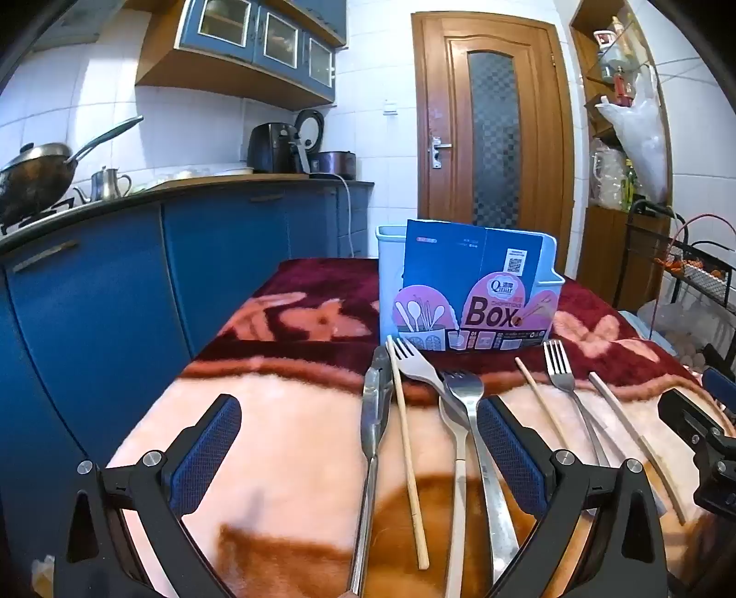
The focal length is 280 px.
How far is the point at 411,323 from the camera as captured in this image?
24.9cm

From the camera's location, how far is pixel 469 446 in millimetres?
154

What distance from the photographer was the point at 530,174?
3.805 feet

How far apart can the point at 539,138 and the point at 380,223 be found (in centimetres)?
105.5

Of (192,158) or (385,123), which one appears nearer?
(192,158)

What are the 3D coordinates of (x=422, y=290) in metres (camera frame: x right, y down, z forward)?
(0.050, -0.019, 0.229)

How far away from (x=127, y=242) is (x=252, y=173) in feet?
2.659

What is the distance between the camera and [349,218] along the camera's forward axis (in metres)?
1.357

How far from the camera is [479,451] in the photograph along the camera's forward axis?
0.465ft

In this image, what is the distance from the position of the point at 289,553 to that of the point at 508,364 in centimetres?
22.2

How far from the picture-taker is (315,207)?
1.065m

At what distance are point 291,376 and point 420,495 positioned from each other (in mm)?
138

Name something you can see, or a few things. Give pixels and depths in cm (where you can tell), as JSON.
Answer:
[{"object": "wooden chopstick", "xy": [405, 442], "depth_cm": 15.9}, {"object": "knife", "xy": [375, 405], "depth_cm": 18.2}, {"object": "pale blue utensil holder", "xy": [465, 295], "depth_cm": 22.7}, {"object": "wok", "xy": [32, 180]}, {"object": "blanket-covered table", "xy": [285, 414], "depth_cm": 18.5}, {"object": "white chopstick", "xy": [621, 414]}]

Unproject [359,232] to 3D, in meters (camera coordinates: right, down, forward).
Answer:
(-0.010, -0.455, 1.523)

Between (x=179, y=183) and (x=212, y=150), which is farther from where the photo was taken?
(x=212, y=150)

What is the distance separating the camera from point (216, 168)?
108.4 cm

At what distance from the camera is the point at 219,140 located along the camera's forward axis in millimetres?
1040

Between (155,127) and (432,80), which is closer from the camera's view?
(155,127)
